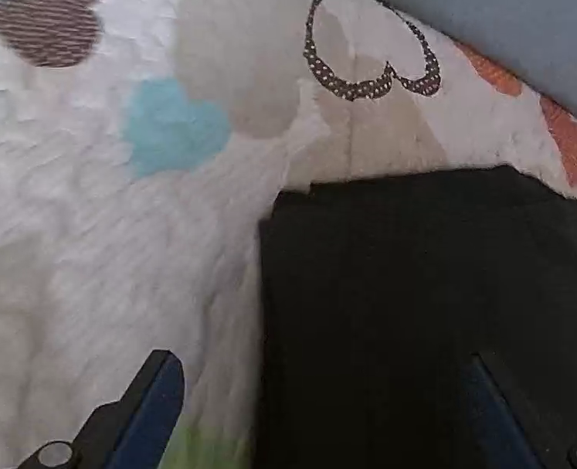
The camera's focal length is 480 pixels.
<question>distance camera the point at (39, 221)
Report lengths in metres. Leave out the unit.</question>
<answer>0.172</answer>
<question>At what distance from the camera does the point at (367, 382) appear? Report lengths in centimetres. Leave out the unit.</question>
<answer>14.5</answer>
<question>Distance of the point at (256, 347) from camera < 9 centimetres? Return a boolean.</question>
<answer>false</answer>
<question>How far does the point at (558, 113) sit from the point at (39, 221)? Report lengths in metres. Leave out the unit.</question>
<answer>0.397</answer>
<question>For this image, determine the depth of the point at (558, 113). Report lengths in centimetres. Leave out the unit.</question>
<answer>35.9</answer>
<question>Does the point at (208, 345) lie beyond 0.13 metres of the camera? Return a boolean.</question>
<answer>true</answer>
